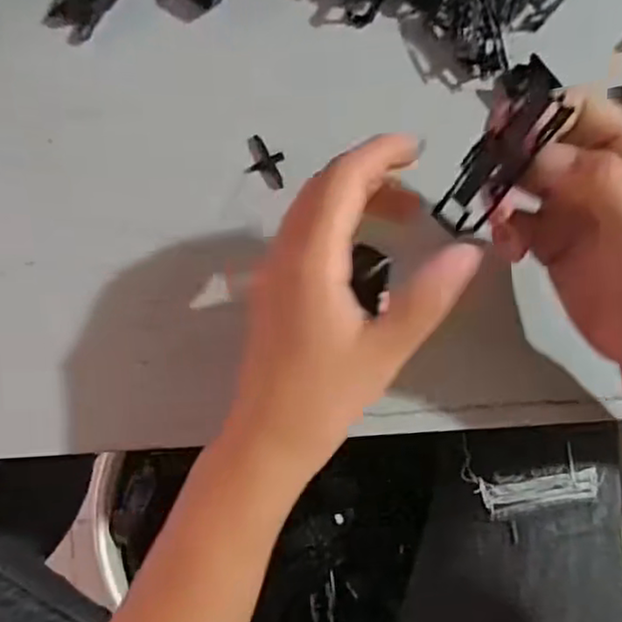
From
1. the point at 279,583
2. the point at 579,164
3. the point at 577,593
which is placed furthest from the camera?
the point at 279,583

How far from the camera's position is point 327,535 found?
0.515 metres

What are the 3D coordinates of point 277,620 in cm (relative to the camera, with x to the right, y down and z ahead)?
(-2.6, 24.6, 50.1)

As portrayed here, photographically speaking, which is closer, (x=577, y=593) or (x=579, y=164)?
(x=579, y=164)

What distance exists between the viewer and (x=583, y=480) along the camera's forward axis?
1.421 ft

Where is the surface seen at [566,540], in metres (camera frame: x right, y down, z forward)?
(0.174, 0.156, 0.421)

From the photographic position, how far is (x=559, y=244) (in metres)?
0.306

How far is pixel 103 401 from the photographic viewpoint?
0.336 meters

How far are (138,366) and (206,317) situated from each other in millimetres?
42

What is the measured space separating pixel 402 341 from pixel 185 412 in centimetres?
14.7

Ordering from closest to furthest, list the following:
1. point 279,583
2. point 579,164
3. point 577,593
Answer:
1. point 579,164
2. point 577,593
3. point 279,583

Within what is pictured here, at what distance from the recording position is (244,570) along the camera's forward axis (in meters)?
0.254

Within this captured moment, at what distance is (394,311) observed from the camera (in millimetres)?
255

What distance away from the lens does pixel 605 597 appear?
43.2cm

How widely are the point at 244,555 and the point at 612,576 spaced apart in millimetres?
325

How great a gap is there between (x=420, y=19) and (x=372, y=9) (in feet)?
0.084

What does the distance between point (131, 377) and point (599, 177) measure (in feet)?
0.767

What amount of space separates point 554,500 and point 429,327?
0.789 ft

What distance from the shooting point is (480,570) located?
422mm

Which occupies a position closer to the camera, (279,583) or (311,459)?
(311,459)

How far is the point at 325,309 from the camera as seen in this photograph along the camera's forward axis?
24.7cm

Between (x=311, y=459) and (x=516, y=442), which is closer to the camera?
(x=311, y=459)

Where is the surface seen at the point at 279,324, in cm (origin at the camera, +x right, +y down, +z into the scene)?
(-1.1, 0.7, 24.8)
